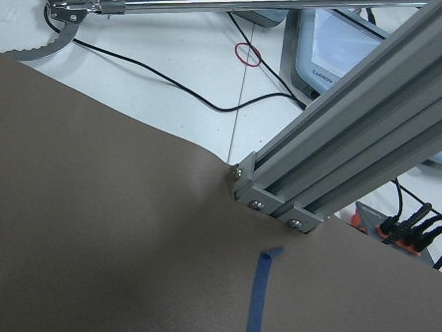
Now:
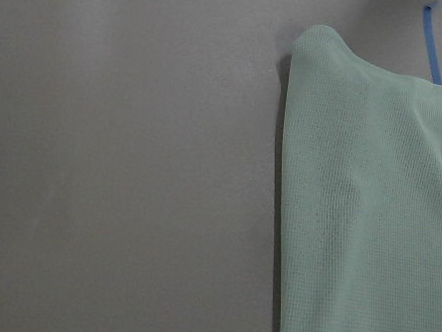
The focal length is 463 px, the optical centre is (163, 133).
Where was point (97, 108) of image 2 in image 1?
out of view
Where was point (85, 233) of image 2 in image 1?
out of view
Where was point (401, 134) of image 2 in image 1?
out of view
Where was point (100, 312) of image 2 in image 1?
out of view
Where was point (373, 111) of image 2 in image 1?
out of view
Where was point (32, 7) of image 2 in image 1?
out of view
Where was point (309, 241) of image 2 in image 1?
out of view
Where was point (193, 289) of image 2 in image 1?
out of view
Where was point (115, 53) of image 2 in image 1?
out of view
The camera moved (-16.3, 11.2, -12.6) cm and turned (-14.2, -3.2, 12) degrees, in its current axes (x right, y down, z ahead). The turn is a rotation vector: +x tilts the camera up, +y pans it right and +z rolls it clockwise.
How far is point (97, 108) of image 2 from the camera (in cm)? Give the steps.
In image 1: out of view, so can't triangulate
Depth ≈ 32.9 cm
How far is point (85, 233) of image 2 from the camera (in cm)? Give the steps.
In image 1: out of view, so can't triangulate
Depth ≈ 29.3 cm
